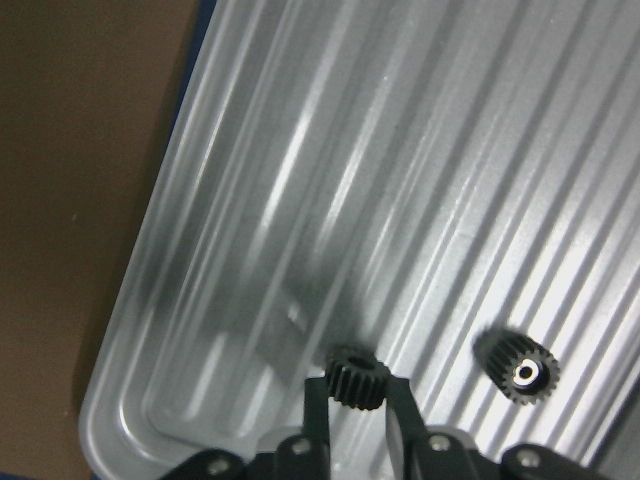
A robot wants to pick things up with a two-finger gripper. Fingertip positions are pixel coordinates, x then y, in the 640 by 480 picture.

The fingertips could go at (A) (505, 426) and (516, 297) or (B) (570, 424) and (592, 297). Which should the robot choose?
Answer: A

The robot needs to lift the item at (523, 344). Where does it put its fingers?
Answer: [[474, 408], [564, 321]]

